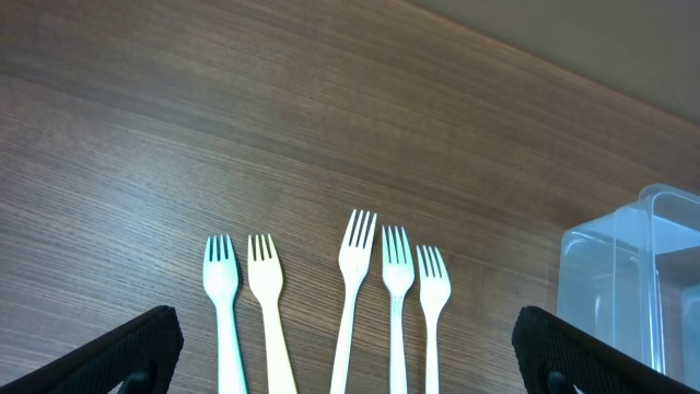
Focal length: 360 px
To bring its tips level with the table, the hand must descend 20 centimeters.
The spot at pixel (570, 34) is 4 centimeters above the table.
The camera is 30 centimeters above the table.
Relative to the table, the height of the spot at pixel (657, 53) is 6 centimeters.
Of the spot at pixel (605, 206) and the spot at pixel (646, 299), the spot at pixel (646, 299) is higher.
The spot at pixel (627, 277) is 8 centimeters above the table.
